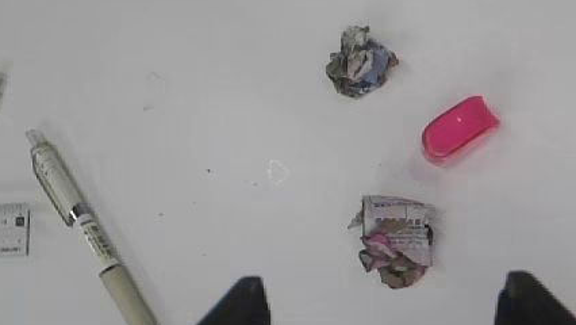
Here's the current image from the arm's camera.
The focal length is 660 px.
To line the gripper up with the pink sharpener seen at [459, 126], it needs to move four centimetres to the right.
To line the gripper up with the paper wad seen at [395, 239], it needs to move one centimetre to the right.
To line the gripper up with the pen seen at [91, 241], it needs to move fifteen centimetres to the left.
